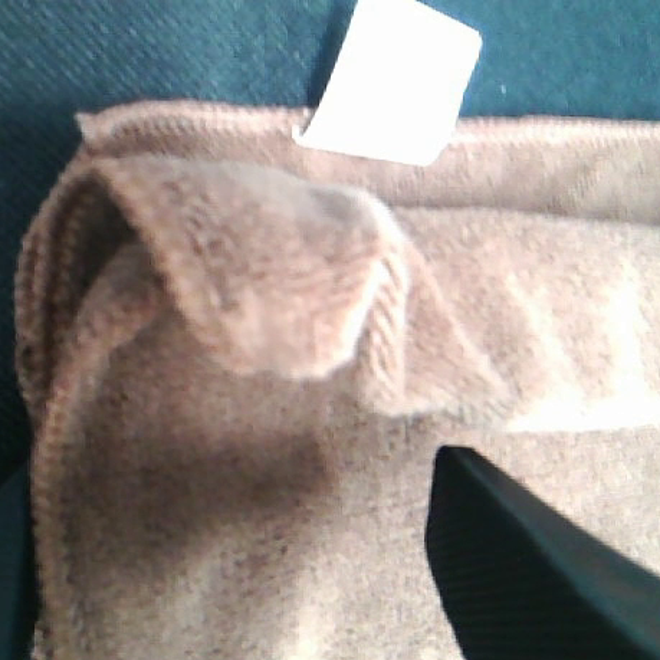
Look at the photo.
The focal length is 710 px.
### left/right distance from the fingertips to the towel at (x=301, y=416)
right: 12 mm

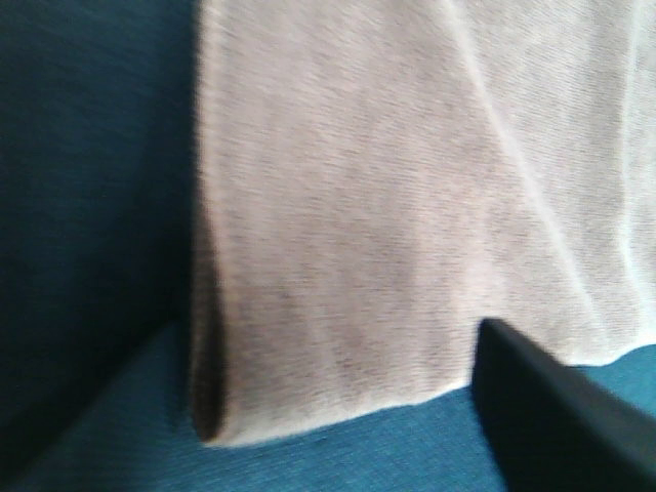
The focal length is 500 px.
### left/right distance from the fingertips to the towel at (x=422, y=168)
right: 31 mm

